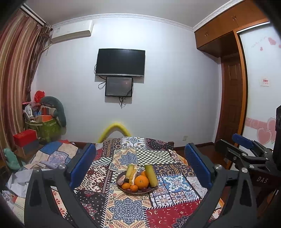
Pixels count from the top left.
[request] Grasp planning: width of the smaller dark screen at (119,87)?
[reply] 0.40 m.
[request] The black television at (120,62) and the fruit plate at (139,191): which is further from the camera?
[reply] The black television.
